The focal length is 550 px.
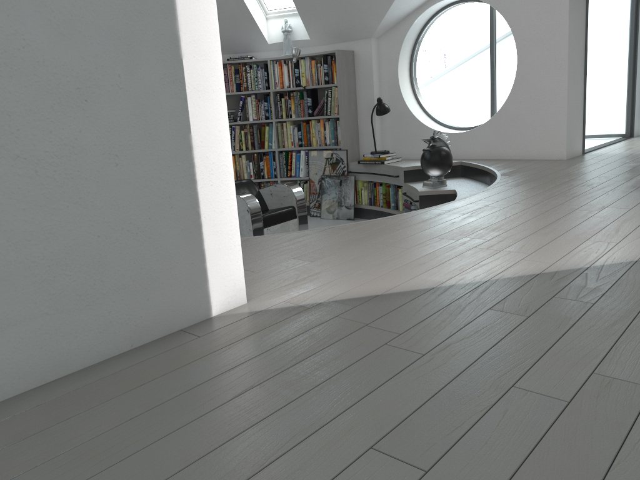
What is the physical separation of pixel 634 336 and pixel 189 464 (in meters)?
1.23

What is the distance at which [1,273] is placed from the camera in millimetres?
1409

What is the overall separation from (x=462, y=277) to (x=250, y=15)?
5.52m

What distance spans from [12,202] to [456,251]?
1805 mm

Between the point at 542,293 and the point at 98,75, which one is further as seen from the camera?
the point at 542,293

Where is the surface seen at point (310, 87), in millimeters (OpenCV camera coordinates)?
(-122, -1712, 6964)

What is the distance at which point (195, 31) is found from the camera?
1.78 metres

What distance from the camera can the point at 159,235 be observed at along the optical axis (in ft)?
5.72

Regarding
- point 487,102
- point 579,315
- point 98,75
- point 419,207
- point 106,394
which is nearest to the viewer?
point 106,394

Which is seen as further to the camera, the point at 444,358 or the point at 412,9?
the point at 412,9

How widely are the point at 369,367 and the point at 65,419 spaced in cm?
76

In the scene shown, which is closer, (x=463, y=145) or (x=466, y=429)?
(x=466, y=429)

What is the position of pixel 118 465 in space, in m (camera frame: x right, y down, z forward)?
(-0.41, 0.49, 1.13)

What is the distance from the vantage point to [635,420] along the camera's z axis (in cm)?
116

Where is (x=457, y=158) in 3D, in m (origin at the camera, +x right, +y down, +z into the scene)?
(1.59, -0.75, 6.41)

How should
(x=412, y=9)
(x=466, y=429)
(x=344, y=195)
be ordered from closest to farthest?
(x=466, y=429) → (x=412, y=9) → (x=344, y=195)

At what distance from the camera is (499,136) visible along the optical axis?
6023mm

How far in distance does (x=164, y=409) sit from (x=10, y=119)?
82 cm

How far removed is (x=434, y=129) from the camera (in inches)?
257

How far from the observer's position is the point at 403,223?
3202 millimetres

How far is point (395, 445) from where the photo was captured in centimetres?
113

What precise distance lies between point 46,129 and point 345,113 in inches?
221

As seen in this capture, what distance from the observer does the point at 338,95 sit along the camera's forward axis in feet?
22.2
